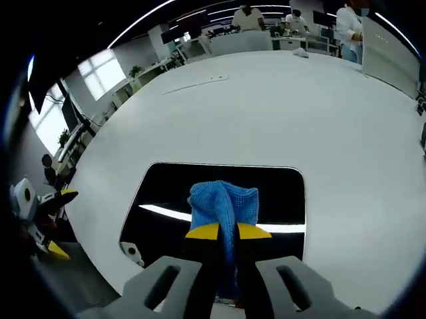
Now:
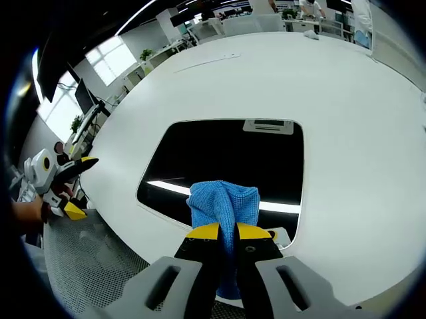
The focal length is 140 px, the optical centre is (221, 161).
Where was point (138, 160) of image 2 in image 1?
[120, 199]
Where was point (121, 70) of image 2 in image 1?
[110, 85]
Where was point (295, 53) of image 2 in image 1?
[285, 75]
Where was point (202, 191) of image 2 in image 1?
moved
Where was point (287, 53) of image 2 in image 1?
[278, 75]
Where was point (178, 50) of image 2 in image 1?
[166, 69]
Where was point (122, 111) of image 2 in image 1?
[106, 134]
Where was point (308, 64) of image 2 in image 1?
[300, 87]
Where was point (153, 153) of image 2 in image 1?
[134, 196]
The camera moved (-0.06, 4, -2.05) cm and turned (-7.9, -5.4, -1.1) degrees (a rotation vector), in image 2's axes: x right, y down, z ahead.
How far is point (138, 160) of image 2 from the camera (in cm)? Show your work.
In image 1: (120, 199)
Lens distortion: too large to triangulate
Depth: about 24.8 cm
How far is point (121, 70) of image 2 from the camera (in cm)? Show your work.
In image 1: (110, 85)
Lens distortion: too large to triangulate
Depth: about 325.0 cm
